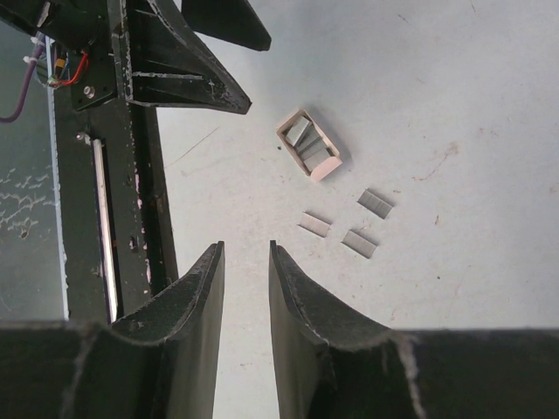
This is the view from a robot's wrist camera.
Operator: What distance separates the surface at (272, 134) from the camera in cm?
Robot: 35.7 cm
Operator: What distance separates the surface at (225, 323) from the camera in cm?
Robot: 35.1 cm
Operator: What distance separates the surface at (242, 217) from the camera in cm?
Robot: 35.8 cm
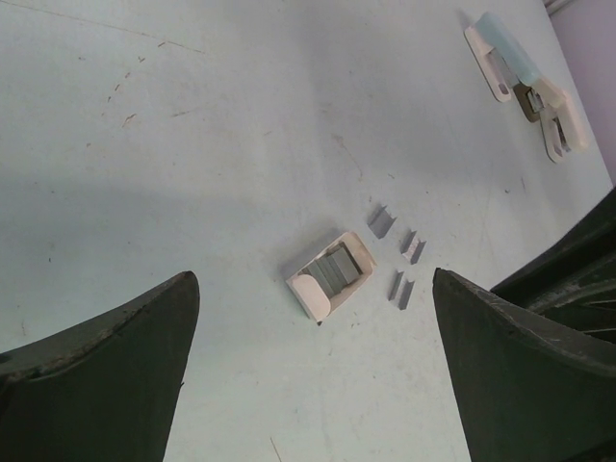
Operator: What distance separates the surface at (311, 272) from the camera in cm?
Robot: 25.8 cm
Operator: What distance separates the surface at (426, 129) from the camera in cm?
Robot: 39.6 cm
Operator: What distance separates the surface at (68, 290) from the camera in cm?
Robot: 18.6 cm
